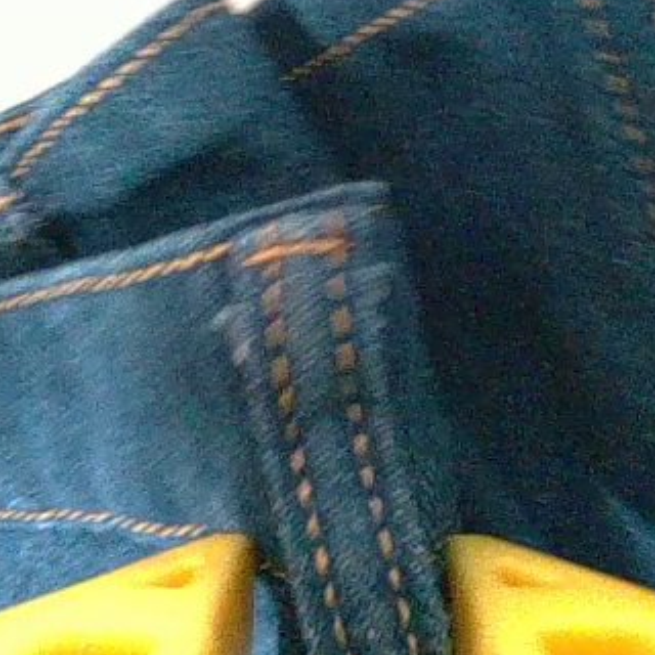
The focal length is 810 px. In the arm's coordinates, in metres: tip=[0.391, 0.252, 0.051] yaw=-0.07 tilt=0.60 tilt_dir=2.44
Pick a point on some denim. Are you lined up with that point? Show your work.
Denim: pixel (559, 230)
Going straight down, the gripper lands at: (349, 574)
Gap right in the image ≈ 0.017 m
Gap up in the image ≈ 0.039 m
Image right, in the arm's axes = (cos(yaw), sin(yaw)) = (cos(-0.07), sin(-0.07)) = (0.998, -0.070)
Image up, in the arm's axes = (-sin(yaw), cos(yaw)) = (0.070, 0.998)
Move = gap right · image right + gap up · image up = 0.017 · (0.998, -0.070) + 0.039 · (0.070, 0.998) = (0.020, 0.038) m
Goal = tip + move = (0.391, 0.252) + (0.020, 0.038) = (0.411, 0.290) m
Distance to move = √(0.020² + 0.038²) = 0.043 m
Lined up (within 0.02 m)? 0.043 ≥ 0.02, so no
